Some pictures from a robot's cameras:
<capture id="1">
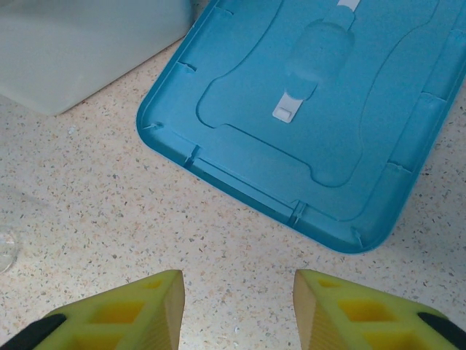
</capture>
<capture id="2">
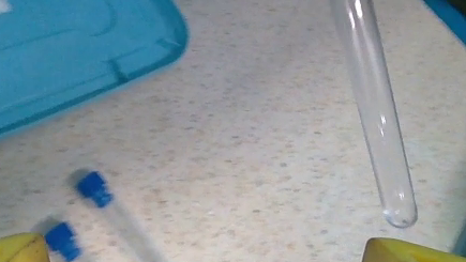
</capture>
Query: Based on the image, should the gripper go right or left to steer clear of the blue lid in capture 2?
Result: Right.
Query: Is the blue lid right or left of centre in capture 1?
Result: Right.
